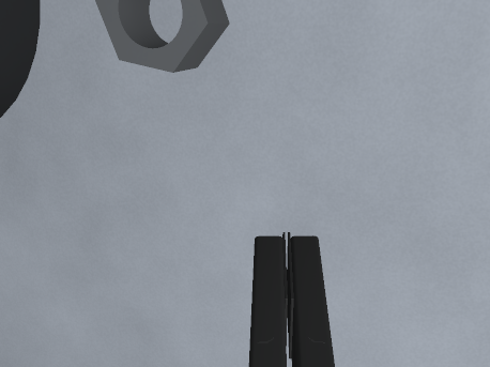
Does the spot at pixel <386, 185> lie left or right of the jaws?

right

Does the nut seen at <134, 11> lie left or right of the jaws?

left

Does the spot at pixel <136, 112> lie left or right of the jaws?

left

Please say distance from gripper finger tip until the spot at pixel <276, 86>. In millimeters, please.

47

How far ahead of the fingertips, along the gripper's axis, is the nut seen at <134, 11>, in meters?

0.028

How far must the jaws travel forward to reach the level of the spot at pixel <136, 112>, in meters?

0.029

